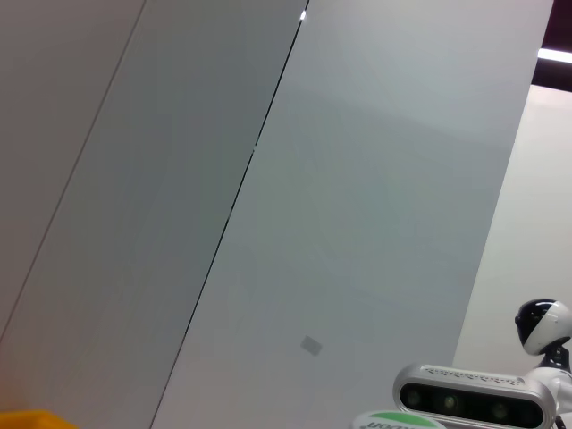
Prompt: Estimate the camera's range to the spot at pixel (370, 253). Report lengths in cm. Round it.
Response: 86cm

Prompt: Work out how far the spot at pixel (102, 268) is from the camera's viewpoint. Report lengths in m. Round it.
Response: 0.61m

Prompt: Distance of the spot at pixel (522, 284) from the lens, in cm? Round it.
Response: 272cm

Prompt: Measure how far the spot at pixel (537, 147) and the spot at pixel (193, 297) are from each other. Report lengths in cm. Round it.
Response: 257cm

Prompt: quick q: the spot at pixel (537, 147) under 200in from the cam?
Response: yes

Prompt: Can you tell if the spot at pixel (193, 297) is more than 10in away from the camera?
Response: yes

